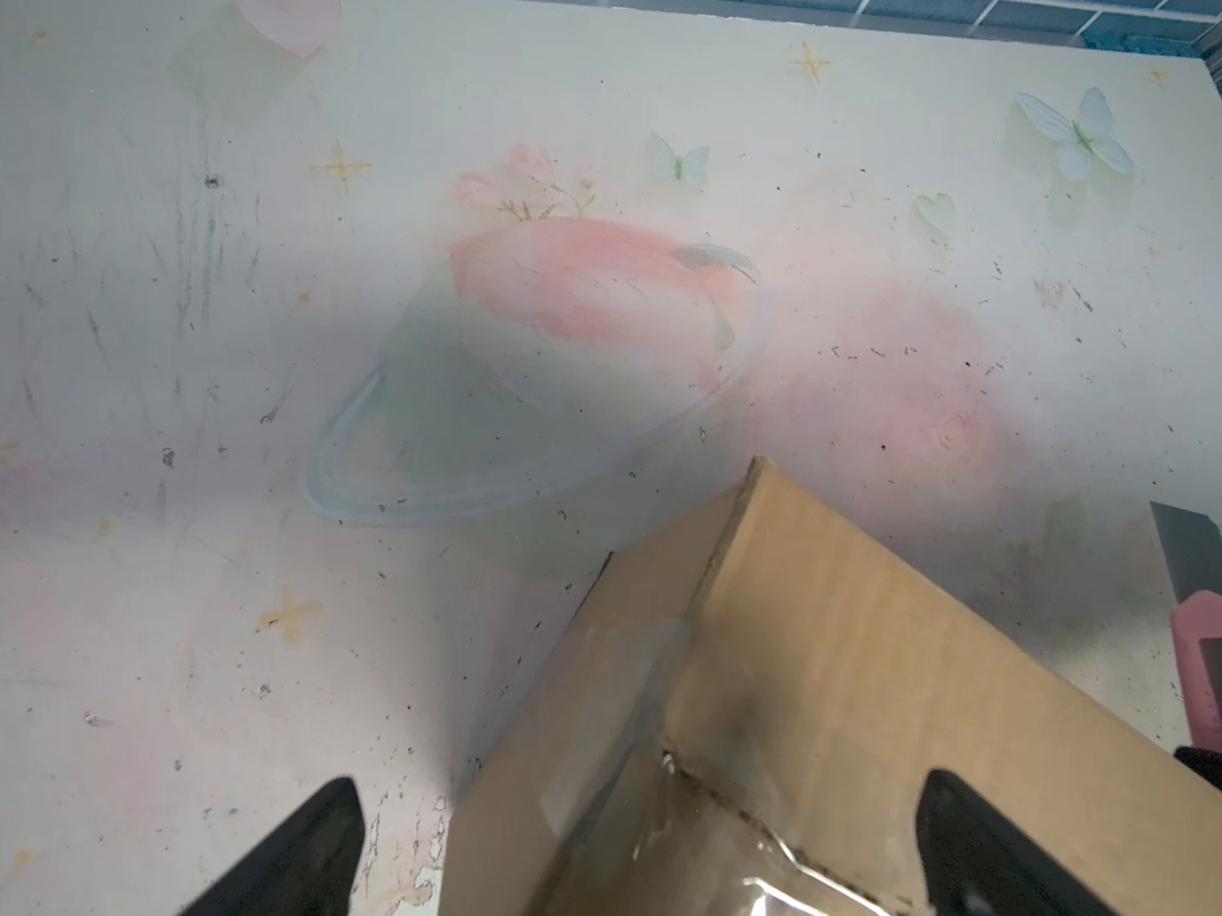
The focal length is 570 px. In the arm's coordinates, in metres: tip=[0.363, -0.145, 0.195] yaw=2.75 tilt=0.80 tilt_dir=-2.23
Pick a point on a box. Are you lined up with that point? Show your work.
Box: at (751, 652)
Spot straight below the gripper: (522, 709)
Offset right in the image ≈ 0.031 m
Offset up in the image ≈ 0.022 m
Image right, in the arm's axes = (cos(yaw), sin(yaw)) = (cos(2.75), sin(2.75)) = (-0.924, 0.382)
Image up, in the arm's axes = (-sin(yaw), cos(yaw)) = (-0.382, -0.924)
Move = offset right · image right + offset up · image up = 0.031 · (-0.924, 0.382) + 0.022 · (-0.382, -0.924) = (-0.037, -0.008) m
New position = tip + move = (0.363, -0.145) + (-0.037, -0.008) = (0.326, -0.153) m
Length of the move = √((-0.037)² + (-0.008)²) = 0.038 m
Lined up (within 0.02 m)? 0.038 ≥ 0.02, so no
